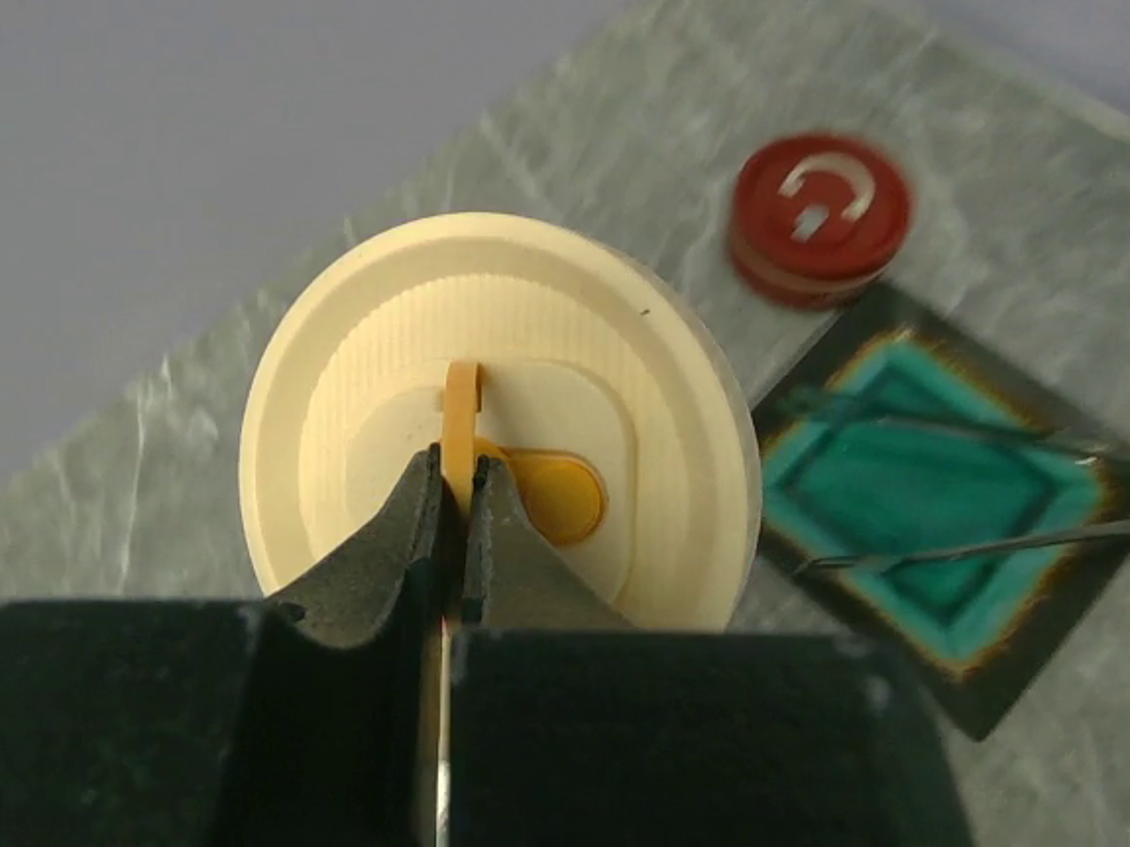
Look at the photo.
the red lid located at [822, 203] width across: 4.5 inches.
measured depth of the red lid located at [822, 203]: 20.1 inches.
